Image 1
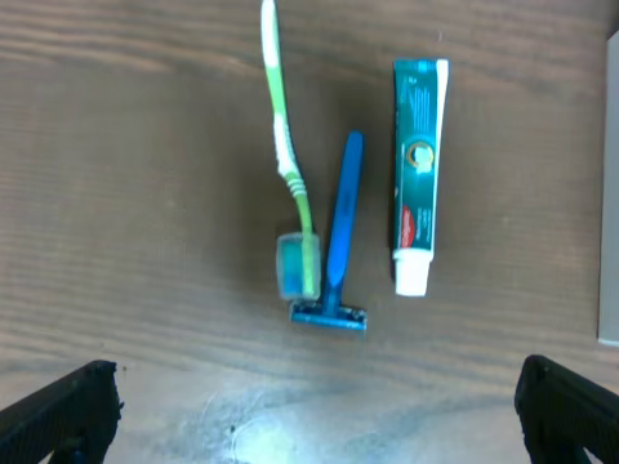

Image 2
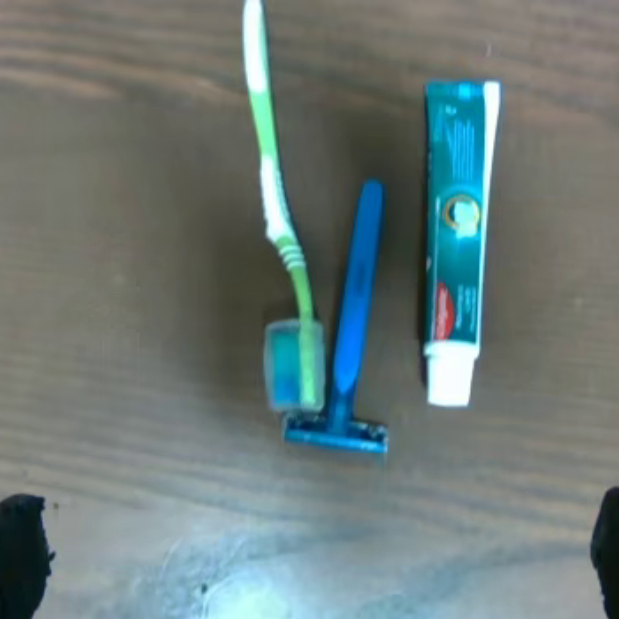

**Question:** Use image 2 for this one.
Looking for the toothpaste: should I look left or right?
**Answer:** right

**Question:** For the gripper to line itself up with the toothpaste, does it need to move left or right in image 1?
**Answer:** right

